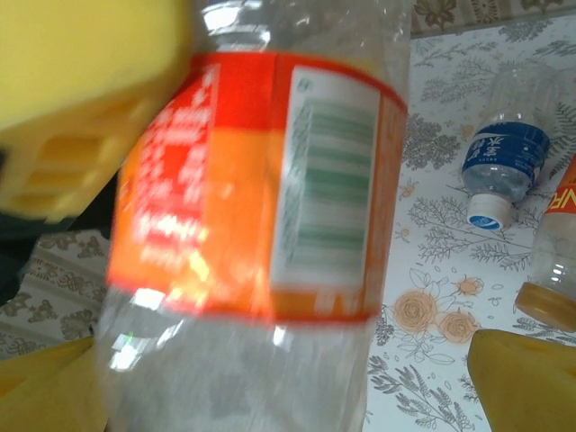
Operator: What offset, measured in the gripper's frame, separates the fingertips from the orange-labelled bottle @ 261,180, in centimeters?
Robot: left 0.6, up 5.4, back 2.0
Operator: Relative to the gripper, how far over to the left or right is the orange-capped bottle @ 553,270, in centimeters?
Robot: right 19.1
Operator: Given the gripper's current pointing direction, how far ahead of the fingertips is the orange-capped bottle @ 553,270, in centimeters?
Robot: 14.1
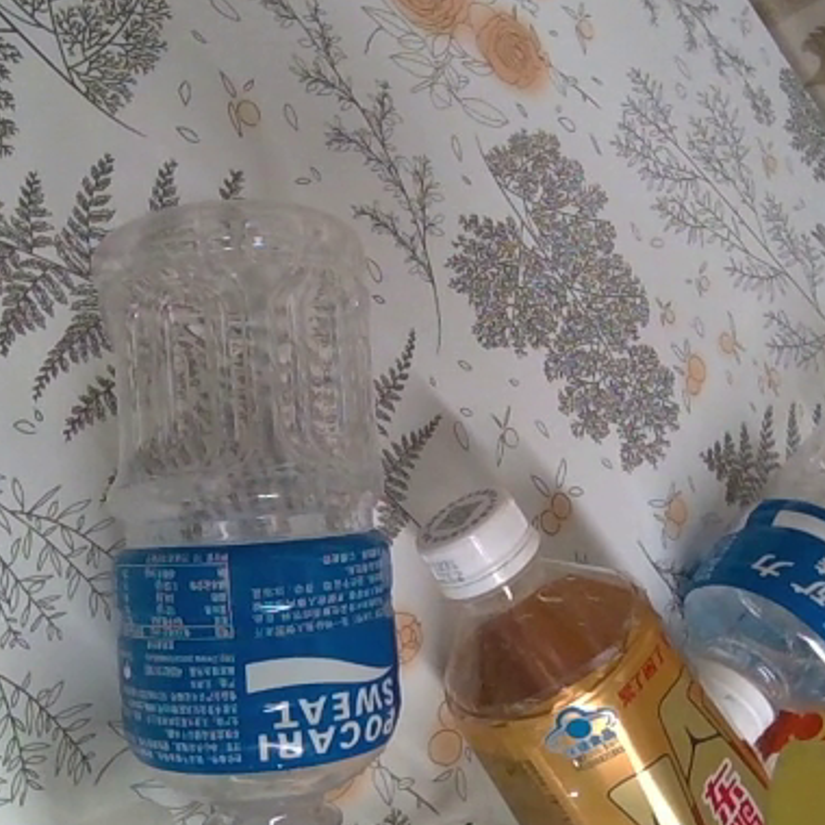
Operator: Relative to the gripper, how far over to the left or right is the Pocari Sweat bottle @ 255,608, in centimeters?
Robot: left 1.7
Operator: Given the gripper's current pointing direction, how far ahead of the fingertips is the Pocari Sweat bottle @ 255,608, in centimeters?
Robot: 6.9
